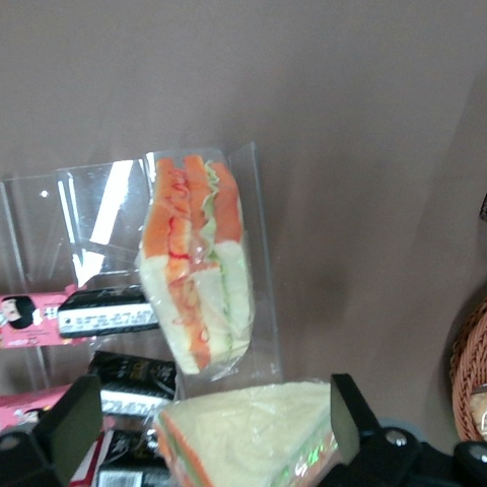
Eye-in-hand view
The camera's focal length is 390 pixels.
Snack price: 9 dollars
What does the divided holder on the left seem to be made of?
It seems to be made of clear plastic.
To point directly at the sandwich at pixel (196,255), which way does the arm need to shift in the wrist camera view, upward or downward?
up
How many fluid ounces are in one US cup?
8 fluid ounces
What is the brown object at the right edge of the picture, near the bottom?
A woven basket
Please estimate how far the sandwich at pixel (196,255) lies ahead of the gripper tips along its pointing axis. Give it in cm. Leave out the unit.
5.3
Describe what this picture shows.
A gripper is near two wrapped sandwiches and some small pink and black packets in and around a clear plastic holder, on a plain grey-brown surface with part of a woven basket at the right.
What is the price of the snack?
9 dollars
